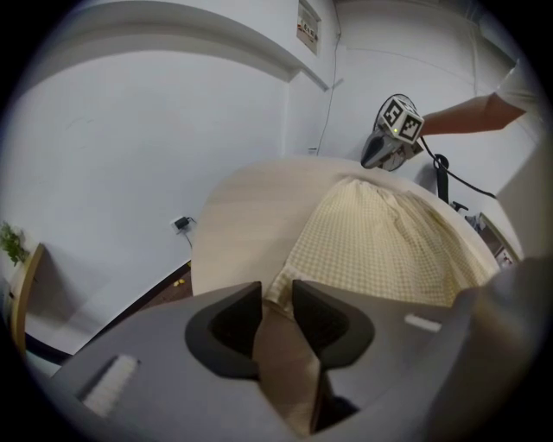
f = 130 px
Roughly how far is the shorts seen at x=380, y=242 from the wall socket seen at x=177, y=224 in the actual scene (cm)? About 84.7 cm
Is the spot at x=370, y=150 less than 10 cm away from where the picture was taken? No
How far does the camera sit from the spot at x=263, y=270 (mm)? About 127 mm
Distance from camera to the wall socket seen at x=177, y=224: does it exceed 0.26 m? Yes
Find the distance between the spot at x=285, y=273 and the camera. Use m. About 0.124 m
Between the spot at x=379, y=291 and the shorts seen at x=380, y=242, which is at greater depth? The shorts seen at x=380, y=242
